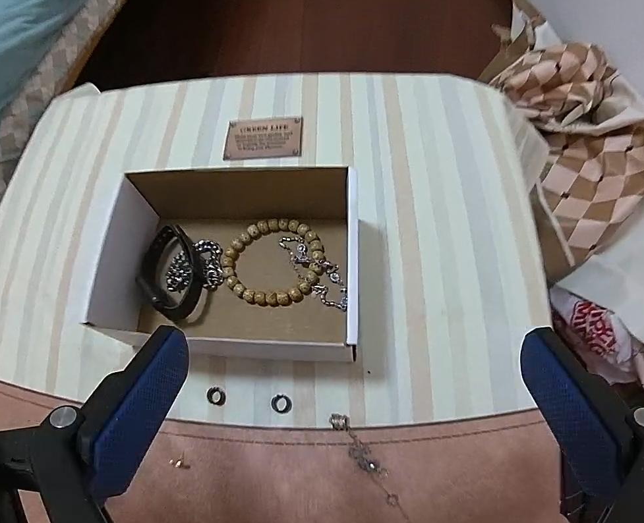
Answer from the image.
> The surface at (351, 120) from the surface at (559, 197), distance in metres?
Between the surface at (351, 120) and the surface at (559, 197), the distance is 0.452 m.
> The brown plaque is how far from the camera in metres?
The brown plaque sits 0.371 m from the camera.
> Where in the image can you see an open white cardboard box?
(354, 228)
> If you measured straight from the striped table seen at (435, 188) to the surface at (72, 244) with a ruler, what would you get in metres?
The distance from the striped table seen at (435, 188) to the surface at (72, 244) is 0.346 m.
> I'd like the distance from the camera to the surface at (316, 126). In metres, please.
The surface at (316, 126) lies at roughly 0.373 m from the camera.
